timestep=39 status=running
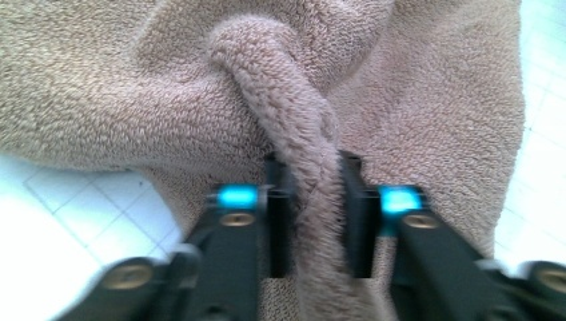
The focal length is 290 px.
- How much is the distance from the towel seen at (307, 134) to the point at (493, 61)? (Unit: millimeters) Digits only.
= 142
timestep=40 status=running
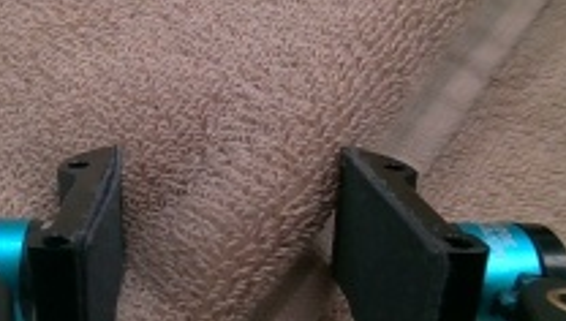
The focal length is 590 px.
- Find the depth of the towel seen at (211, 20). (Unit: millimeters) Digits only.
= 118
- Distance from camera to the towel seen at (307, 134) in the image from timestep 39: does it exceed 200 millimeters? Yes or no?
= no
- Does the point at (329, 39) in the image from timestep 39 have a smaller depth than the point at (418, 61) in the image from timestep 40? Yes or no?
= no
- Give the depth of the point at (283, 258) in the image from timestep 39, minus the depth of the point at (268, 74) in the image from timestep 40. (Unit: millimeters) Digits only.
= -24
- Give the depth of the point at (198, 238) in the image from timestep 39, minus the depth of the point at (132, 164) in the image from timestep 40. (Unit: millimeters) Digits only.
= -29
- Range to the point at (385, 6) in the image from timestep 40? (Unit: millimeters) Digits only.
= 119
